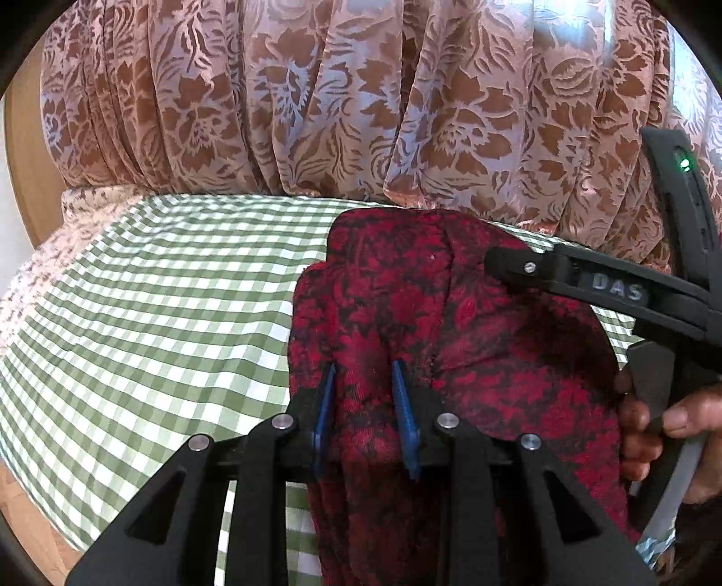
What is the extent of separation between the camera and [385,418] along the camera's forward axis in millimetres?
98

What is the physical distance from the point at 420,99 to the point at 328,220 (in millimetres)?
229

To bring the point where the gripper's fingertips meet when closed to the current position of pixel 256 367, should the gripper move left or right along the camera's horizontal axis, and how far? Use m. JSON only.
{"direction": "left", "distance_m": 0.081}

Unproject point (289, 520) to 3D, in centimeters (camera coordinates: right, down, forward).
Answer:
(-4.3, 13.0, 12.4)

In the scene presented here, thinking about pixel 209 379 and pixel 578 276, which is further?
pixel 209 379

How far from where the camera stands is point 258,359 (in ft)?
0.68

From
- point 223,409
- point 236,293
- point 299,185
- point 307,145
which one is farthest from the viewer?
point 299,185

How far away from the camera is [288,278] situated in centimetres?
28.4

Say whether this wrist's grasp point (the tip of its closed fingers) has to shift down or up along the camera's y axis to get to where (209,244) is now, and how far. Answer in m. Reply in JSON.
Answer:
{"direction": "up", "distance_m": 0.111}

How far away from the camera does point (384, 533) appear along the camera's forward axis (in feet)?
0.25

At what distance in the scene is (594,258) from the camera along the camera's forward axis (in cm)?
8.4

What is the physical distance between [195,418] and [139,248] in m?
0.31

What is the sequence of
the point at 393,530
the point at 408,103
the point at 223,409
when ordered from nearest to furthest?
the point at 393,530 < the point at 223,409 < the point at 408,103

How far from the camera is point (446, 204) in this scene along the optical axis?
479 mm

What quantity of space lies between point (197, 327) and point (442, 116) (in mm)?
446

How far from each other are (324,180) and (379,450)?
458 millimetres

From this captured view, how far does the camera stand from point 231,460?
63 mm

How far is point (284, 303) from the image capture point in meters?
0.26

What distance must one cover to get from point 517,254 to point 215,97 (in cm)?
46.5

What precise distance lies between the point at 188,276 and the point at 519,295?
327 mm

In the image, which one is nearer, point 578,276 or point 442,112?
point 578,276

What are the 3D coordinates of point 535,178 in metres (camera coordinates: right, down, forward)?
(0.318, -0.225, 0.395)

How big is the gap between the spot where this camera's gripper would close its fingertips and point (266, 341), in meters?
0.12

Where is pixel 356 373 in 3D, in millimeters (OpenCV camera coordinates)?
(-2, 28, 108)

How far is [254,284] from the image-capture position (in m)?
0.28

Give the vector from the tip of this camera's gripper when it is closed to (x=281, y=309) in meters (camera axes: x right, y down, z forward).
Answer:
(-0.073, -0.028, 0.120)

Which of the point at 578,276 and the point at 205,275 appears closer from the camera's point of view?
the point at 578,276
